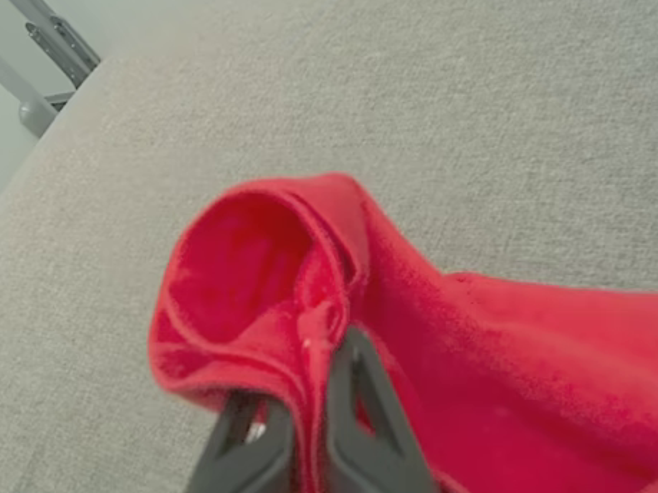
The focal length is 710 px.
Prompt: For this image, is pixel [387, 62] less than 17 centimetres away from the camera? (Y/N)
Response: N

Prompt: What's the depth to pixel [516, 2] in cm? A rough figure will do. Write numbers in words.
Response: thirty-four centimetres

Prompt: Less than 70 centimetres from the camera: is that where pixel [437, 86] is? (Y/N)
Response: Y

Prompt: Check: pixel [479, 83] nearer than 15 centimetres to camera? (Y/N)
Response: N

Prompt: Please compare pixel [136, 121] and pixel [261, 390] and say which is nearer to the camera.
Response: pixel [261, 390]

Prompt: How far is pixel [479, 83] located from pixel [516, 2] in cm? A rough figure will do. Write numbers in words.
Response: five centimetres

